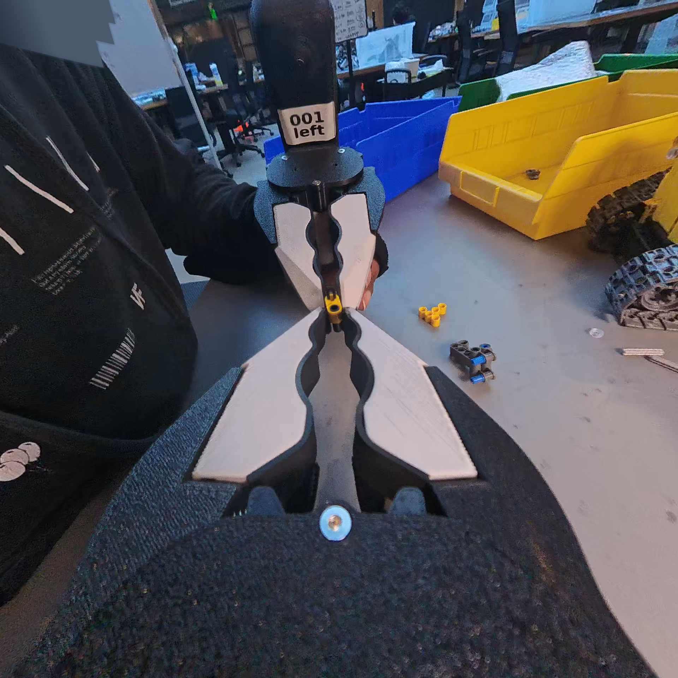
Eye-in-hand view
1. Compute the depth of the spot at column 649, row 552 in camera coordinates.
133 millimeters
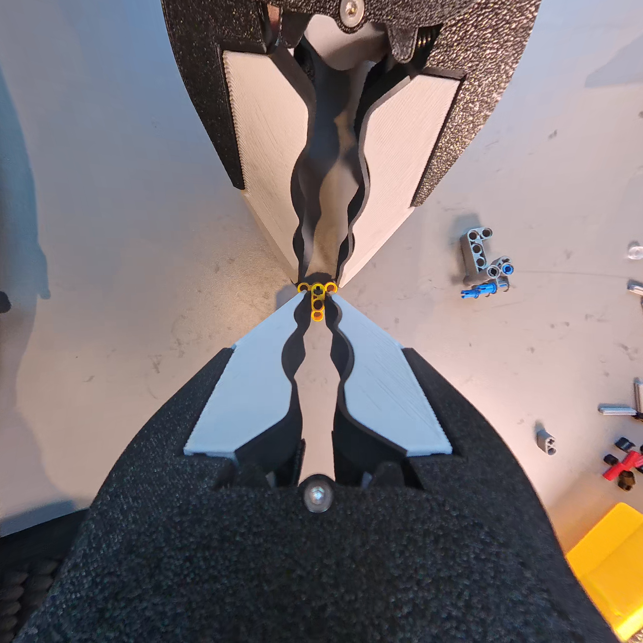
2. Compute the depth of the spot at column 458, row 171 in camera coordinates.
156 millimeters
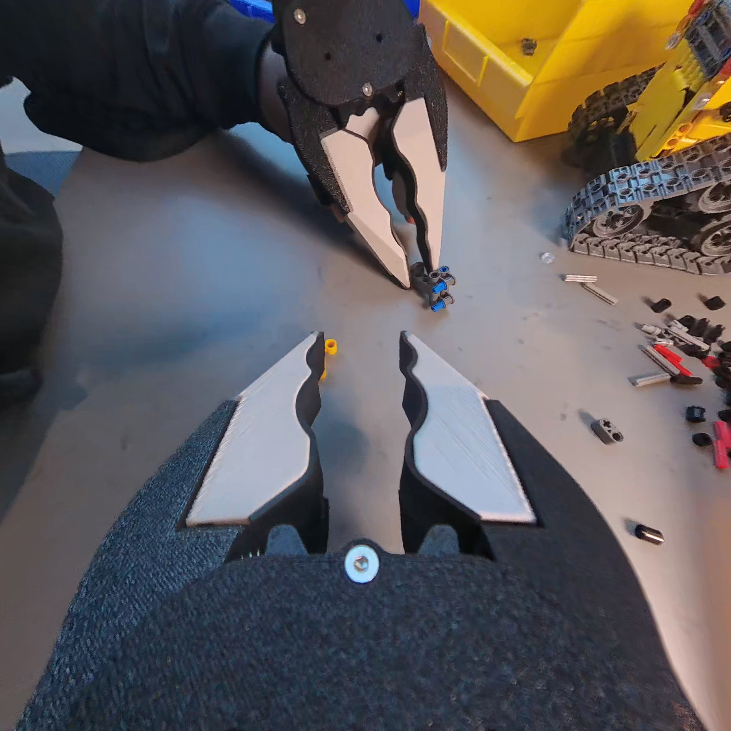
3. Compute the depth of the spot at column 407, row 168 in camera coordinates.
191 millimeters
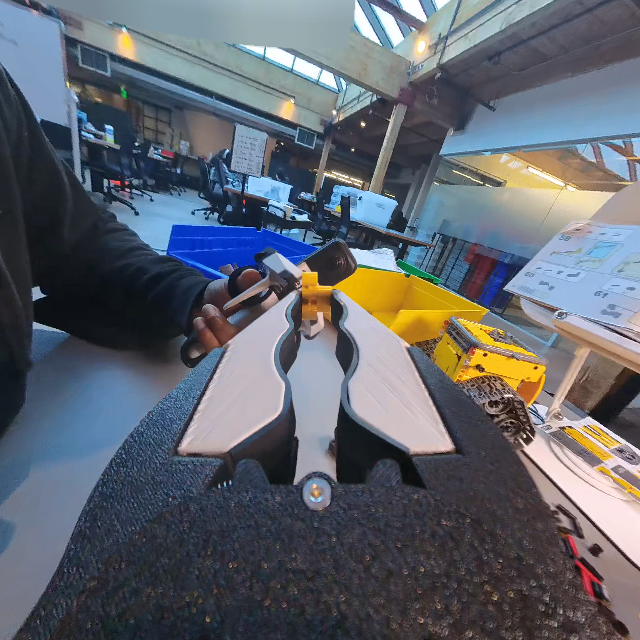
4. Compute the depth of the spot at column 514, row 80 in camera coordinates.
4073 millimeters
